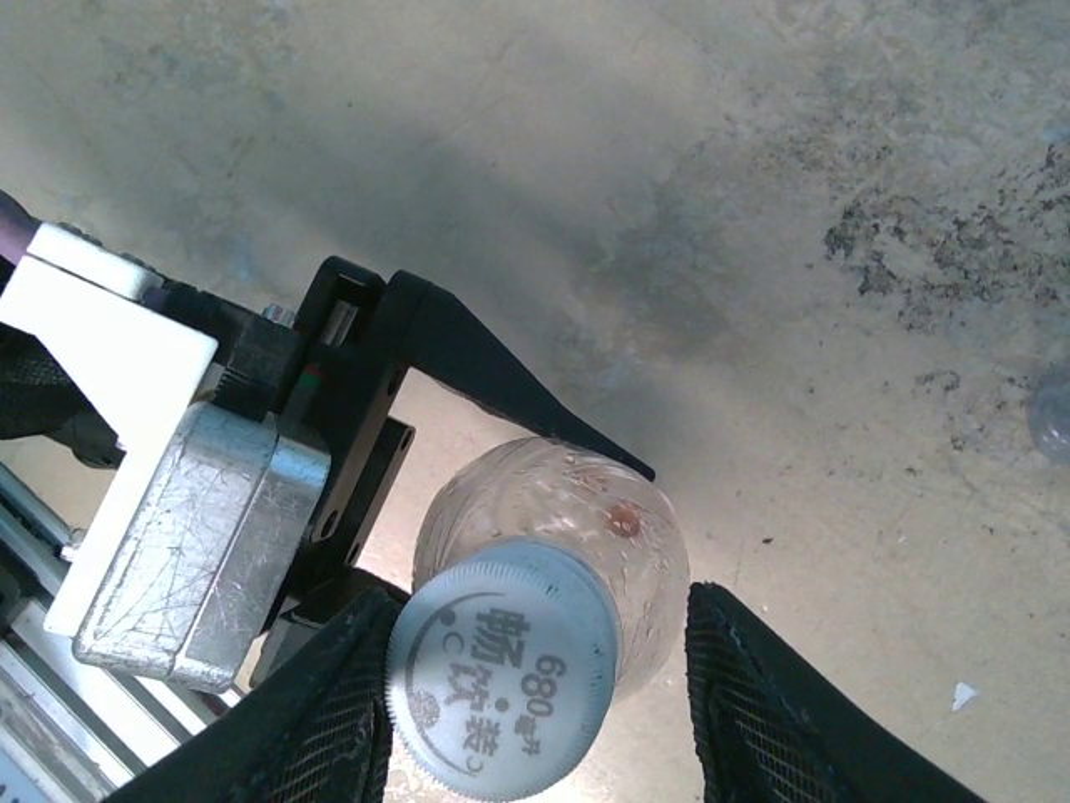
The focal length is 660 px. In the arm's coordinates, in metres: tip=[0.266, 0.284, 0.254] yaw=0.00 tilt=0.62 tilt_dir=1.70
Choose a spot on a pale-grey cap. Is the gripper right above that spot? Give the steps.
Pale-grey cap: at (502, 671)
Going straight down, the gripper lands at: (545, 621)
Offset right in the image ~ -0.005 m
Offset up in the image ~ -0.004 m
Image right, in the arm's axes = (cos(yaw), sin(yaw)) = (cos(0.00), sin(0.00)) = (1.000, 0.000)
Image up, in the arm's axes = (-sin(yaw), cos(yaw)) = (0.000, 1.000)
Move = offset right * image right + offset up * image up = -0.005 * (1.000, 0.000) + (-0.004) * (0.000, 1.000) = (-0.005, -0.004) m
Target = tip + move = (0.266, 0.284) + (-0.005, -0.004) = (0.261, 0.280) m
Length of the move = sqrt((-0.005)**2 + (-0.004)**2) = 0.006 m
Lined up (within 0.02 m)? 0.006 < 0.02, so yes
